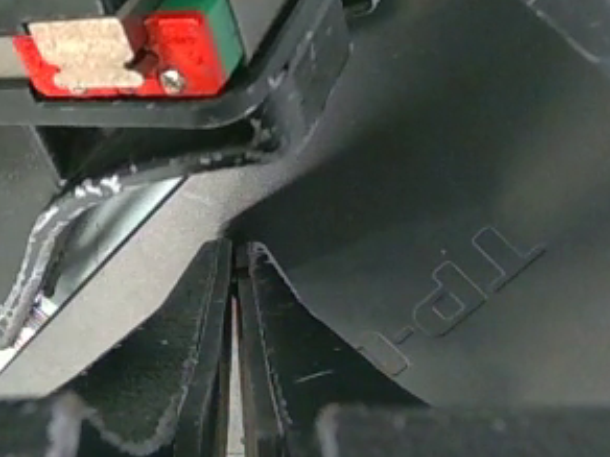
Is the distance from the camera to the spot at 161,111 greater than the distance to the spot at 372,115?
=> no
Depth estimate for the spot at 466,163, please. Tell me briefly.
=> 15.1 centimeters from the camera.
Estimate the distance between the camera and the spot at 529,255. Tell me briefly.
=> About 15.6 centimeters.
